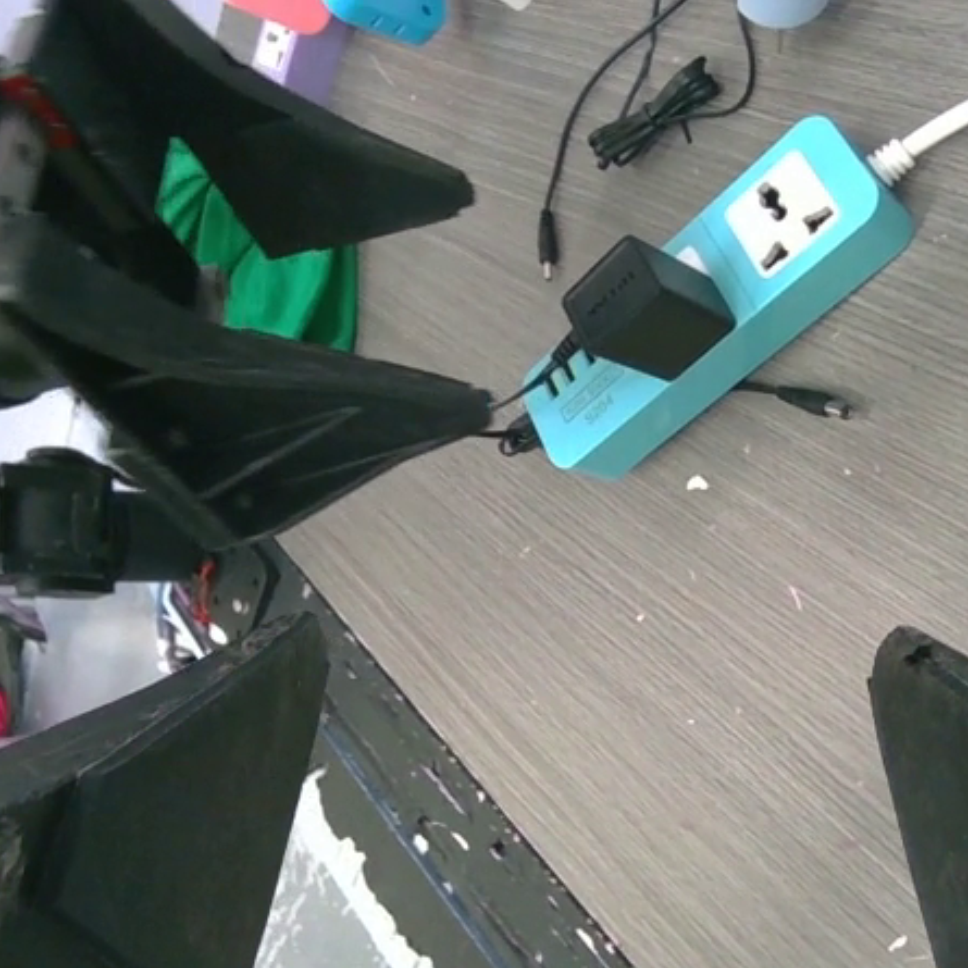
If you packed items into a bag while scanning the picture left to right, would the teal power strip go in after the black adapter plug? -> yes
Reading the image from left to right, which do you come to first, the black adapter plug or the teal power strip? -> the black adapter plug
